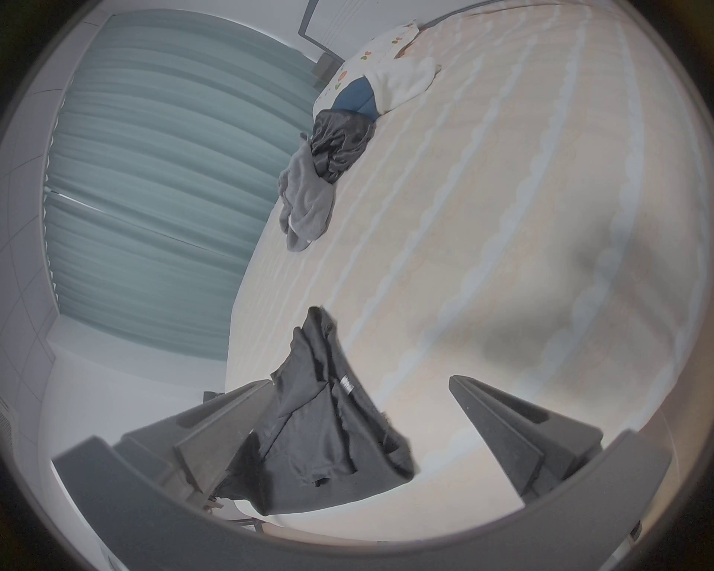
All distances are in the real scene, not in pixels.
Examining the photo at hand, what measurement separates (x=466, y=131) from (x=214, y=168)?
64.00 inches

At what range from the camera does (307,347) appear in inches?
10.34

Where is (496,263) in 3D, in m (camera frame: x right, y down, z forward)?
(0.101, -0.017, 0.121)

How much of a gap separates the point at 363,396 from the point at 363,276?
135 millimetres

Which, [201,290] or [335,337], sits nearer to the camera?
[335,337]

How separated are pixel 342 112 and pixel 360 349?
444 mm

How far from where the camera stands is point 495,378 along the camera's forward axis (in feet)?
0.330

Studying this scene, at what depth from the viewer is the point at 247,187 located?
125.6 centimetres

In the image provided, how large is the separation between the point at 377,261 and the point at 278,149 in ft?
4.922

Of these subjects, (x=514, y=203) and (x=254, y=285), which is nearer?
(x=514, y=203)

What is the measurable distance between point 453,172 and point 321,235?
0.266 metres

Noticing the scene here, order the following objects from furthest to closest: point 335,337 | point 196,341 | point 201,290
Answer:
point 196,341
point 201,290
point 335,337

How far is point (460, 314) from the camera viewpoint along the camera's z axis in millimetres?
133

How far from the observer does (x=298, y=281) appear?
39.3cm

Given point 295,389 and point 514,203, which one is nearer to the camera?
point 514,203

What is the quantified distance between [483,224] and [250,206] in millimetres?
1650

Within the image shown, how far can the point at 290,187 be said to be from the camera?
1.174 feet

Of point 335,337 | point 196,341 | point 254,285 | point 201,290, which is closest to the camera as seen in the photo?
point 335,337

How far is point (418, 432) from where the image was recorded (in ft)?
0.416

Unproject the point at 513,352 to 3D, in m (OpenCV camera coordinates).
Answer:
(0.098, 0.042, 0.097)

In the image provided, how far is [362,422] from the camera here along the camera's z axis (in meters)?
0.161

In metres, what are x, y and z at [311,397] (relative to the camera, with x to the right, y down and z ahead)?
(-0.061, 0.149, 0.233)

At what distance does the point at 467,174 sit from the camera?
154mm
